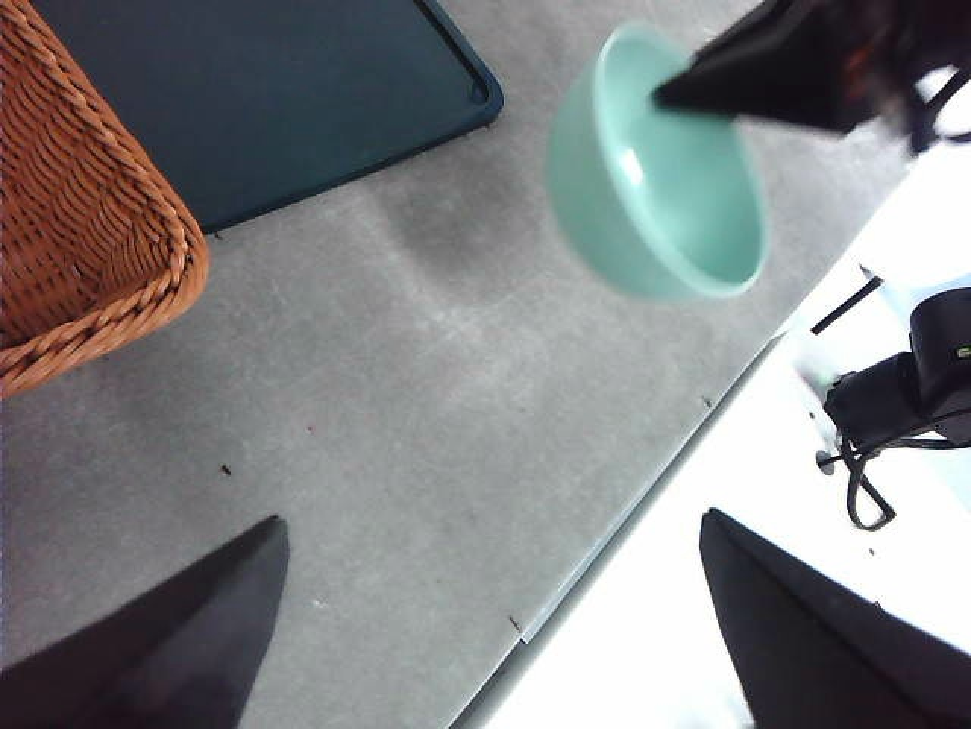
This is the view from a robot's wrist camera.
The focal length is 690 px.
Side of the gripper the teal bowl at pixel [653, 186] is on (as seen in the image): right
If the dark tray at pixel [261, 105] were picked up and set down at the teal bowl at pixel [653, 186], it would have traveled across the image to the right.
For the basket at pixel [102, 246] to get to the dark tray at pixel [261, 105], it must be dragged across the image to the right.
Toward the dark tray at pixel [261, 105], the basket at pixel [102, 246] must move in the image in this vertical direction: up.
